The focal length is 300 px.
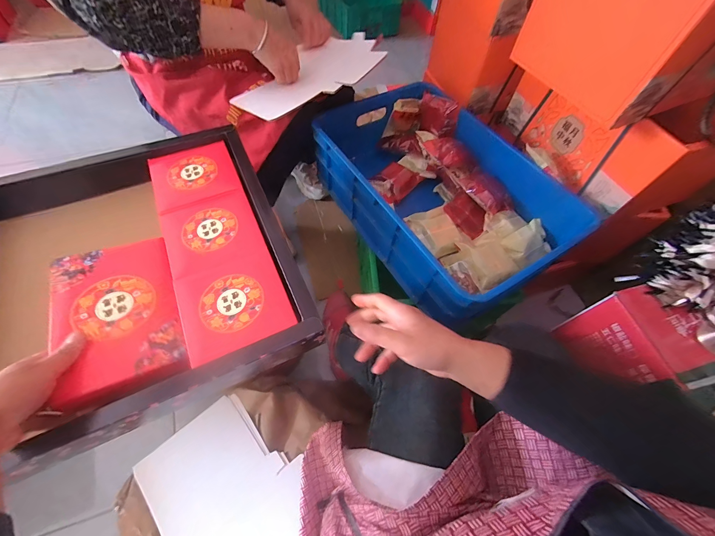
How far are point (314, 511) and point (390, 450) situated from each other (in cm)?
18.4

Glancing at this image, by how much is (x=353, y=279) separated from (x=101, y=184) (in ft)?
2.241

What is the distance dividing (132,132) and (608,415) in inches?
68.04

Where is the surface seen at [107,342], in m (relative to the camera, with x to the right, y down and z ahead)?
(-0.283, 0.084, 0.342)

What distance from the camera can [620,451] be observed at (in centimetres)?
27.0

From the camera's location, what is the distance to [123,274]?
39.2 cm

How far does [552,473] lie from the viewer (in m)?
0.353

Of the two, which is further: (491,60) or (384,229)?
(491,60)

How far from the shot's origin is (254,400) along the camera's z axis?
0.609m

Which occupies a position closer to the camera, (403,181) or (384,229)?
(384,229)

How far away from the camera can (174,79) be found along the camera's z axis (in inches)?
25.92

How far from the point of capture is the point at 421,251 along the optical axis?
50.6cm

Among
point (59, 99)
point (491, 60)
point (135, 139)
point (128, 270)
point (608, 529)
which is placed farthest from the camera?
point (59, 99)

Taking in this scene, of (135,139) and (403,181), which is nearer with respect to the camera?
(403,181)

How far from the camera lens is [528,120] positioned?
2.286 ft

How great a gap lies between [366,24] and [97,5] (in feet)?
5.109

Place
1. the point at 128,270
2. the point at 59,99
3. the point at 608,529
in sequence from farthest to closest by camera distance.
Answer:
the point at 59,99
the point at 128,270
the point at 608,529

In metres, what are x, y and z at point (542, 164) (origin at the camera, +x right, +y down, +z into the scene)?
(0.376, -0.211, 0.614)

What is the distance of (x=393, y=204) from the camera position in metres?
0.729

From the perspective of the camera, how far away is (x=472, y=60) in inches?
27.90

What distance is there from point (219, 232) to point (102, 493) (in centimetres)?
63.6

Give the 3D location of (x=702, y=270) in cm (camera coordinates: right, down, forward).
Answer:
(46.4, 0.3, 40.6)

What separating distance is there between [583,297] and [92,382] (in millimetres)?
1138
